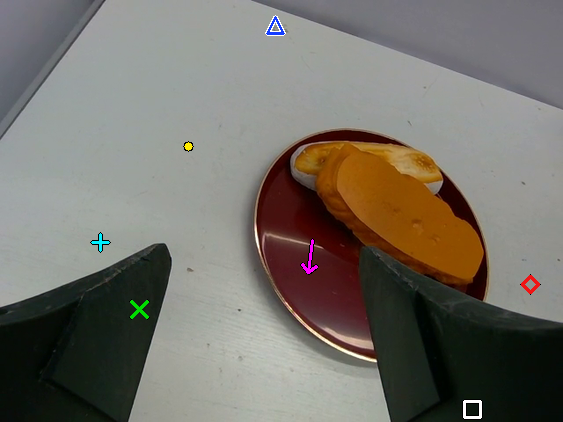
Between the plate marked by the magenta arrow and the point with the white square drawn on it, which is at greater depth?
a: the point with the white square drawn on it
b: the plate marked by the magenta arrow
b: the plate marked by the magenta arrow
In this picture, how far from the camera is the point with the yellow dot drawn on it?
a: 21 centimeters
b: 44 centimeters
b: 44 centimeters
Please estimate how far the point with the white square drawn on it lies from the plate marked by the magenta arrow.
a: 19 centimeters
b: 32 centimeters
b: 32 centimeters
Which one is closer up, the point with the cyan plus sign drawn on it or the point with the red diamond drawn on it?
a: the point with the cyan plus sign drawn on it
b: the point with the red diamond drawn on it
a: the point with the cyan plus sign drawn on it
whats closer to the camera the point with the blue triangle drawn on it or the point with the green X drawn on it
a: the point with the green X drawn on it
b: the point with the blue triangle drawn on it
a: the point with the green X drawn on it
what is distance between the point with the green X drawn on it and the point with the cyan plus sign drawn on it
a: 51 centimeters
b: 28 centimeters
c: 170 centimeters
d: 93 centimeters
b: 28 centimeters
